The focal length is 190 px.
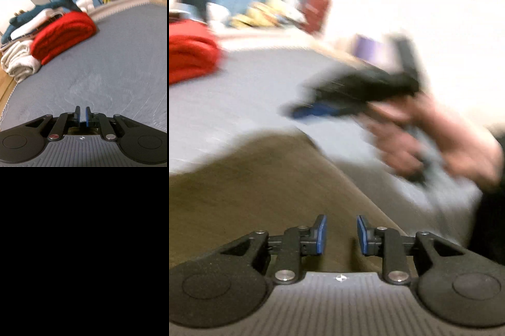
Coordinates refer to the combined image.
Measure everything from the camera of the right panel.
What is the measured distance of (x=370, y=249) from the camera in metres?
0.098

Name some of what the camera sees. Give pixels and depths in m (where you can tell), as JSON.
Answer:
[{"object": "grey mattress", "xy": [219, 108], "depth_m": 0.459}, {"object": "olive-brown corduroy pants", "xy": [250, 191]}]

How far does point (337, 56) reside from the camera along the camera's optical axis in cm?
124.4

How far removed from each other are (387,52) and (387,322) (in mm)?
1668

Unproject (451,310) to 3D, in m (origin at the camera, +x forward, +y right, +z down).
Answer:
(0.039, 0.034, 0.043)

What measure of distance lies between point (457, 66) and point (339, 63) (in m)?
0.818

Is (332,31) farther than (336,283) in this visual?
Yes

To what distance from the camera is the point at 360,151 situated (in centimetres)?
45.3

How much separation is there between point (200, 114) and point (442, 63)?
141.6 cm

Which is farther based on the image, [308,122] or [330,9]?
[330,9]

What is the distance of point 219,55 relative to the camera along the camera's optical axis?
60.0cm

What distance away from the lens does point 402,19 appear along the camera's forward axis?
1.113m

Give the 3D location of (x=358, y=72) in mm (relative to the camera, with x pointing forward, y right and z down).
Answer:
(203, 23, -110)

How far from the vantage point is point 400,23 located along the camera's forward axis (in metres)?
1.145

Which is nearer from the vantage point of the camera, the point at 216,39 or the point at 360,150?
the point at 360,150

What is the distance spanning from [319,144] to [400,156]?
247 millimetres

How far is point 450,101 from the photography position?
3.756 feet

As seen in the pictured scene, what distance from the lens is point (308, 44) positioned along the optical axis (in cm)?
139.8
